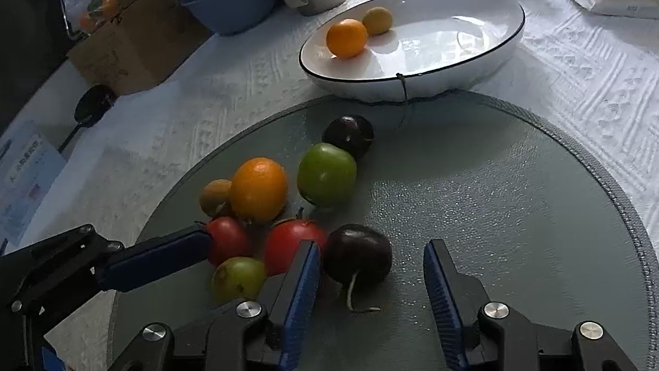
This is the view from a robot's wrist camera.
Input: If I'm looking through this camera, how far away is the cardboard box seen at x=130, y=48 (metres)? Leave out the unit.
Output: 0.356
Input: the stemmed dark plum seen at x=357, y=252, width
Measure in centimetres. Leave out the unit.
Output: 2.9
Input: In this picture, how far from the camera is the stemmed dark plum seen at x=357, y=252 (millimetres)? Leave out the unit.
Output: 124
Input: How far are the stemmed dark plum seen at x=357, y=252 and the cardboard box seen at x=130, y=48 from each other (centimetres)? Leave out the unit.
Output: 45.6
